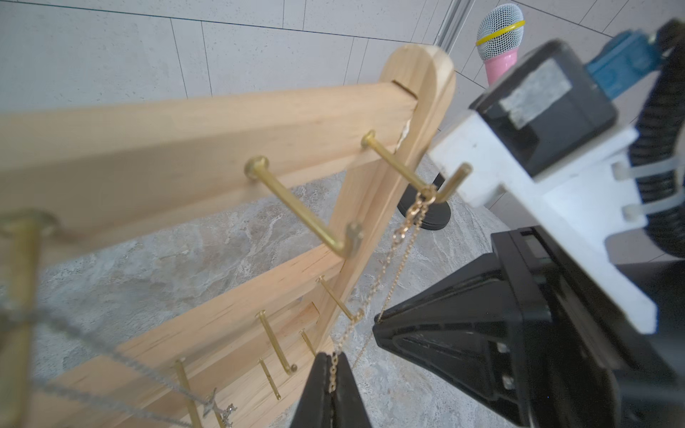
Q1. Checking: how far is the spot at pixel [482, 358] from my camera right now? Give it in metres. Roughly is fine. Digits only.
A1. 0.13

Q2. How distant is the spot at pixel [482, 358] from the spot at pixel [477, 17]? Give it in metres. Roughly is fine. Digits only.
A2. 0.63

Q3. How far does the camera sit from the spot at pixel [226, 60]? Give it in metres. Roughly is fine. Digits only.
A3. 0.38

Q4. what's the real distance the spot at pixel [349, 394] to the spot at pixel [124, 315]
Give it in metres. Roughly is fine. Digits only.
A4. 0.30

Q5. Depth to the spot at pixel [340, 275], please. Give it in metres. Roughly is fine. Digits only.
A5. 0.17

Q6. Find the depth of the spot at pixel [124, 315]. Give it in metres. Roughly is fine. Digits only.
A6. 0.26

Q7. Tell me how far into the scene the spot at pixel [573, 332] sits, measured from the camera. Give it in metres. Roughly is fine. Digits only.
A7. 0.09

